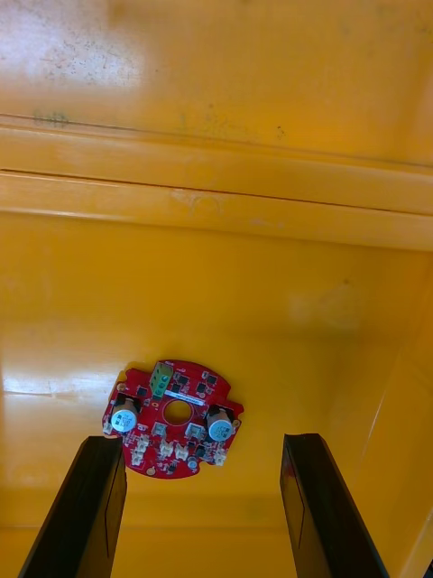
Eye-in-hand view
- Please determine whether the board seen at <173, 418> is closer to the camera than the spot at pixel <64, 211>.
- nope
- What is the distance between the camera and the spot at pixel <251, 414>? Answer in a sentence.
- That's 25.8 cm.
- What's the camera depth reading for the spot at pixel <73, 192>? Answer in a sentence.
- The spot at pixel <73, 192> sits about 13.2 cm away.
- whats closer to the camera the spot at pixel <154, 344> or the spot at pixel <121, 130>
Answer in a sentence.
- It's the spot at pixel <121, 130>.
- how far is the spot at pixel <319, 329> from the spot at pixel <64, 211> in real life
Tell me briefly.
- roughly 17.4 cm
- Camera-to-spot at pixel <138, 241> range? Tell me briefly.
- Estimated at 20.6 cm.
- Is the spot at pixel <319, 329> nearer than 10 cm to the camera or not?
- nope
